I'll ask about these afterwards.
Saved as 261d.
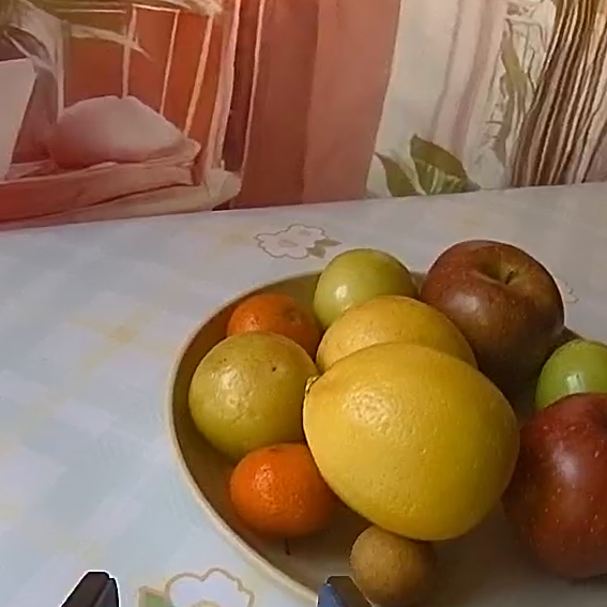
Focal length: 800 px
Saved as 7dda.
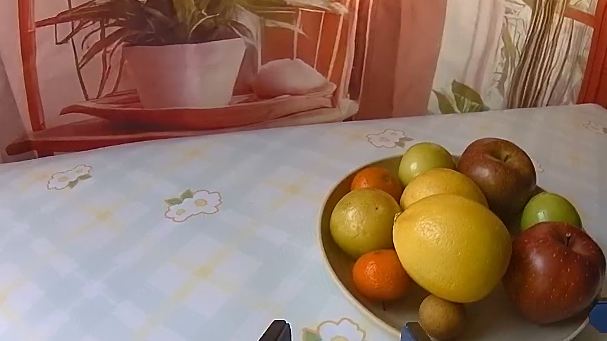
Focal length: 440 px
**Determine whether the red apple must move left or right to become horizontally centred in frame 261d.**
left

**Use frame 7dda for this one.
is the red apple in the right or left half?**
right

